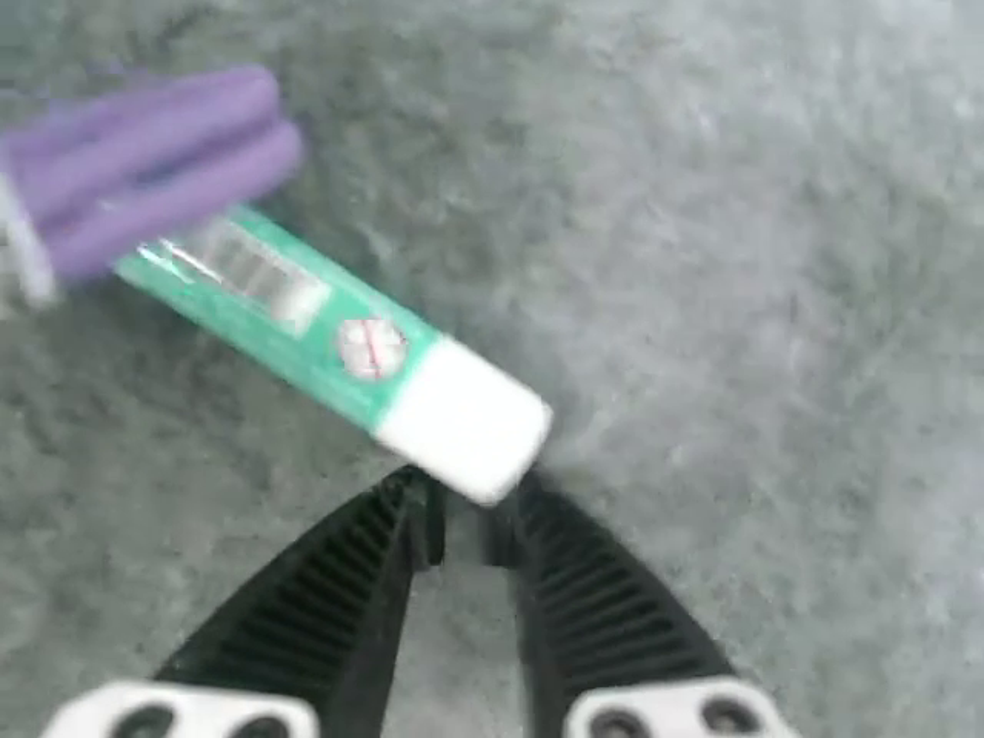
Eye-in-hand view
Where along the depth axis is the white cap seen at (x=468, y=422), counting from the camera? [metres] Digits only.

0.108

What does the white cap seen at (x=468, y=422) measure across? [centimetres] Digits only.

2.3

